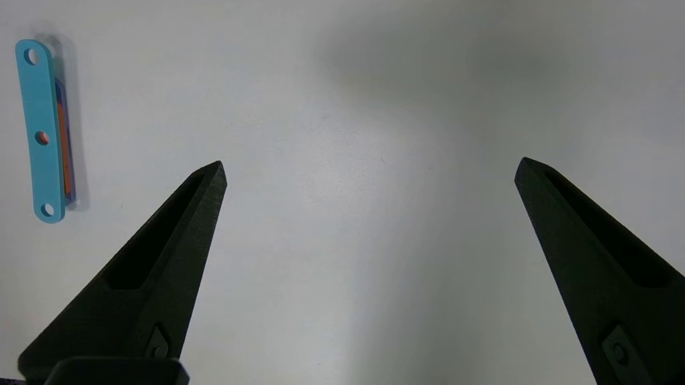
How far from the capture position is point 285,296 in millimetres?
274

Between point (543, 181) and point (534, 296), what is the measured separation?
18.0 centimetres

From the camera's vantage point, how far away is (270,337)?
0.935 ft

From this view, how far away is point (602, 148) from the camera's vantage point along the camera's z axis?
8.83 inches

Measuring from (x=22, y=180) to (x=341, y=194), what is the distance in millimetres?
225

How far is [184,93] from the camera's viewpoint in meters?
0.238

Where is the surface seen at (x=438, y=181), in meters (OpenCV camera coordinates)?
(0.060, -0.007, 0.239)

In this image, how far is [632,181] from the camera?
0.228 m

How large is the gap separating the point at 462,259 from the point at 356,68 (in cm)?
13.9

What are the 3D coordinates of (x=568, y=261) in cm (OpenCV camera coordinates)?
(5.7, 1.7, 9.6)

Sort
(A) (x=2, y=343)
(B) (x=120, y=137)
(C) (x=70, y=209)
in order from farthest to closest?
(A) (x=2, y=343) → (C) (x=70, y=209) → (B) (x=120, y=137)

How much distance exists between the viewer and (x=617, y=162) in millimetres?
226

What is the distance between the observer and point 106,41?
0.232m

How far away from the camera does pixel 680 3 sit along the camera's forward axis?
0.655 ft

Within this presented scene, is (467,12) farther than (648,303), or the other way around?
(467,12)

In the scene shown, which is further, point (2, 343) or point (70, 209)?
point (2, 343)

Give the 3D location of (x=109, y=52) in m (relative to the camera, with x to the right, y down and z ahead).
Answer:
(-0.143, -0.086, 0.234)

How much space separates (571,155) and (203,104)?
8.86 inches

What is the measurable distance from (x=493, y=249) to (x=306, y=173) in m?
0.130

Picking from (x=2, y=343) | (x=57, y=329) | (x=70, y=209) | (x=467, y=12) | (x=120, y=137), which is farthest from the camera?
(x=2, y=343)

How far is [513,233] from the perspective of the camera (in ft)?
0.803

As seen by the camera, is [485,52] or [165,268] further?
[485,52]

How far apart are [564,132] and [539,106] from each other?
2.2 centimetres
